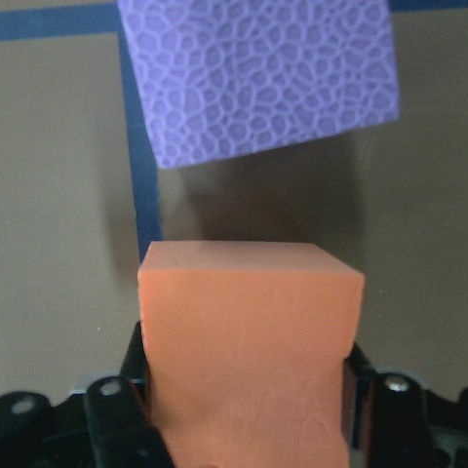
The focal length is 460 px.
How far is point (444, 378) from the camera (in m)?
0.194
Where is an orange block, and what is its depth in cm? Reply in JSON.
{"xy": [248, 302], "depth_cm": 12.5}
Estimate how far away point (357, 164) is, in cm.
17.3
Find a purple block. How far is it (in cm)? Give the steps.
Pixel: (257, 78)
Edge pixels: (137, 85), (394, 48)
Apparent size = sqrt((394 - 137)**2 + (85 - 48)**2) = 260 px
Actual size ~ 5.8 cm
Depth = focal length * actual size / apparent size = 460 * 5.8 / 260 = 10.3 cm
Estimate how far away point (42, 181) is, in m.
0.176
